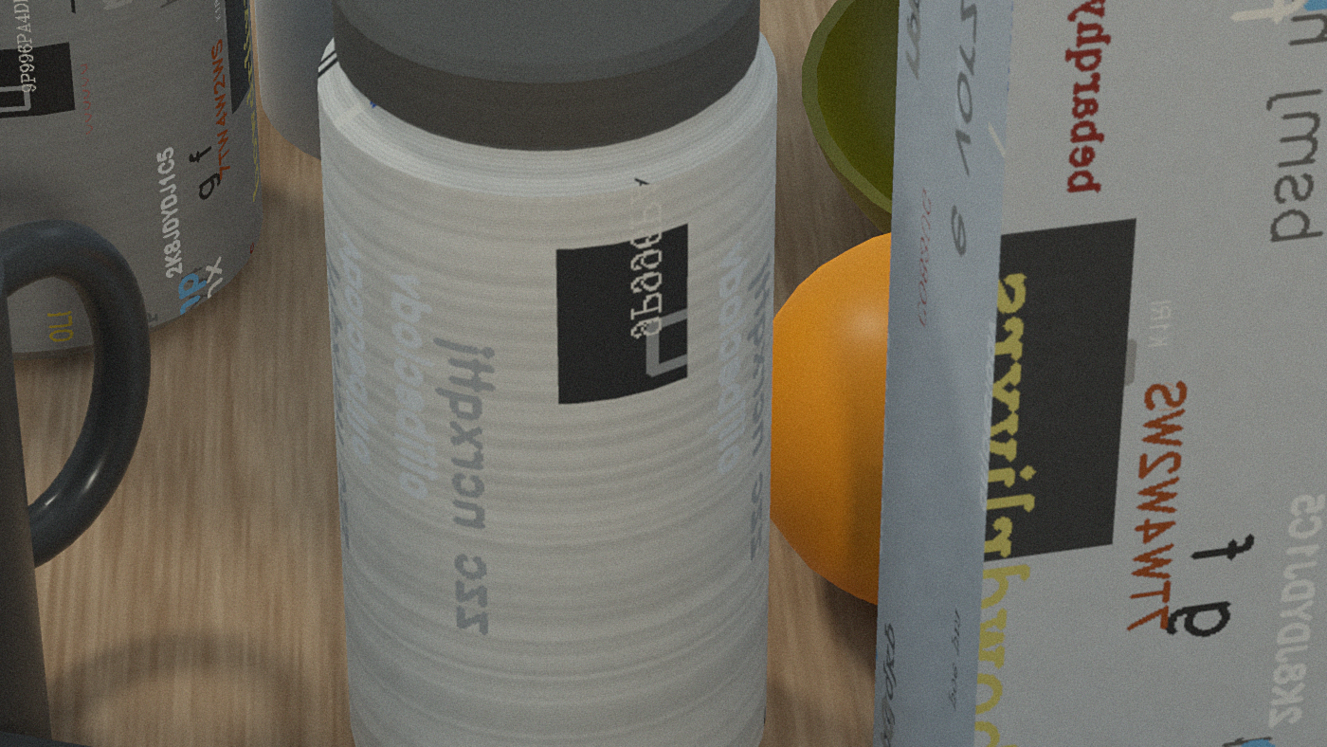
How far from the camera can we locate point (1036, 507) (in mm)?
654

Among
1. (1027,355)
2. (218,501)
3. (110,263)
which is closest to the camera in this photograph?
(1027,355)

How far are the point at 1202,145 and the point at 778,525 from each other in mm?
170

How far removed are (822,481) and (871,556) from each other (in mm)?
16

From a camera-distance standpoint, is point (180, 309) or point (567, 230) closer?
point (567, 230)

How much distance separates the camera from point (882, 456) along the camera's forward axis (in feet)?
2.449

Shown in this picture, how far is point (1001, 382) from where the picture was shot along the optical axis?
640mm

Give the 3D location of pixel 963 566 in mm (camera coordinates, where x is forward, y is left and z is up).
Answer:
(671, -45, -29)

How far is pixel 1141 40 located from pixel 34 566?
24.5 centimetres

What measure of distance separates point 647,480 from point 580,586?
2.1 cm

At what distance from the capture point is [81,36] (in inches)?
31.74

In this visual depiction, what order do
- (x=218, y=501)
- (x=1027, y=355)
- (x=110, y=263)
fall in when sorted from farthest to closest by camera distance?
(x=218, y=501)
(x=110, y=263)
(x=1027, y=355)

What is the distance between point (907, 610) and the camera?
0.711 meters

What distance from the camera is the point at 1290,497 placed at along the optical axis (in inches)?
26.14

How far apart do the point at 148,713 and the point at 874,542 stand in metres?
0.128

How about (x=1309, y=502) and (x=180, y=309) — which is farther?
(x=180, y=309)

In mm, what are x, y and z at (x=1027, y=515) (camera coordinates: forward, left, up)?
(655, -54, -21)

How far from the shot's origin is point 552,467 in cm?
68.2

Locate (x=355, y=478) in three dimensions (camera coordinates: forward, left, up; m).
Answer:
(0.706, 0.049, -0.017)

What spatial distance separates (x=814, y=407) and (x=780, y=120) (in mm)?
178

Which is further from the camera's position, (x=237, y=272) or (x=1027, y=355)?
(x=237, y=272)

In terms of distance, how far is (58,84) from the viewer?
81.0 centimetres

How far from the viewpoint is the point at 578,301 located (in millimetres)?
664
